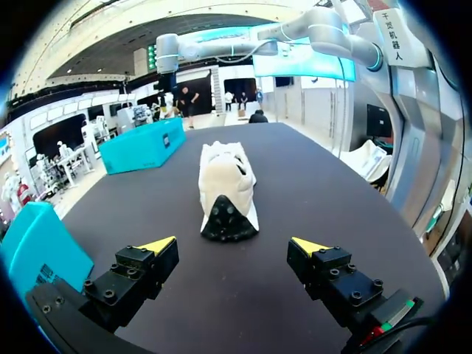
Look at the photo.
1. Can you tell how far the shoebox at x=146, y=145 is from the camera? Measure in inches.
18.9 inches
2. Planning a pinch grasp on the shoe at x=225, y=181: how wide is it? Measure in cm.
7.5 centimetres
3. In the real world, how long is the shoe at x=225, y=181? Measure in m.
0.128 metres
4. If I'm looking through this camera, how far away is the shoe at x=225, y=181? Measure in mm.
201 millimetres
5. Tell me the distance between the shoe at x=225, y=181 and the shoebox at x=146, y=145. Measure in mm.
428 millimetres
